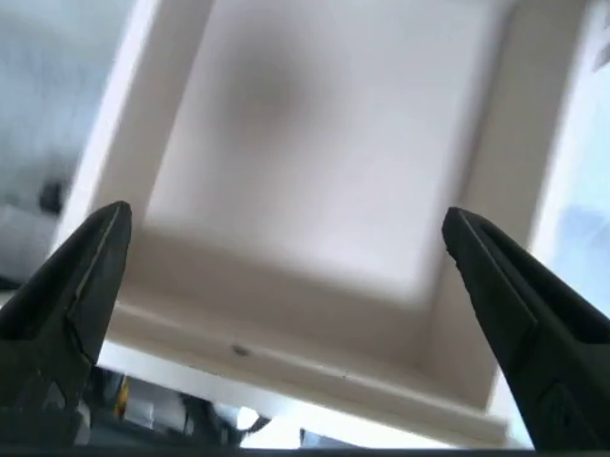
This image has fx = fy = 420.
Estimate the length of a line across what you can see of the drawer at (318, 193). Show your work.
Physical size ≈ 33.2 cm
Opposite edges: (86, 150), (529, 233)
Apparent size = √((529 − 86)² + (233 − 150)²) = 451 px
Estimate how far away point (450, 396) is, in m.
0.323
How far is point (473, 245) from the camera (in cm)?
10.9
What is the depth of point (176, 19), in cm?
36.6
